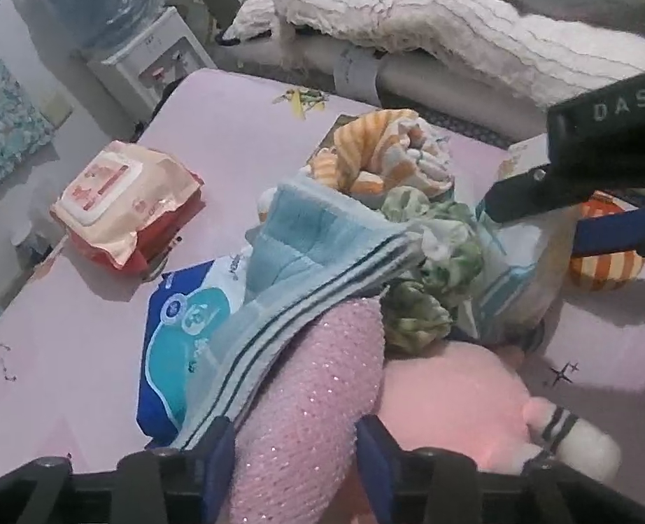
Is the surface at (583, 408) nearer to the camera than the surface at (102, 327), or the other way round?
The surface at (583, 408)
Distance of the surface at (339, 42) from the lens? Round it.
44cm
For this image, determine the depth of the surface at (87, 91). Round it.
147cm
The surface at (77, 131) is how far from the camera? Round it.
150cm
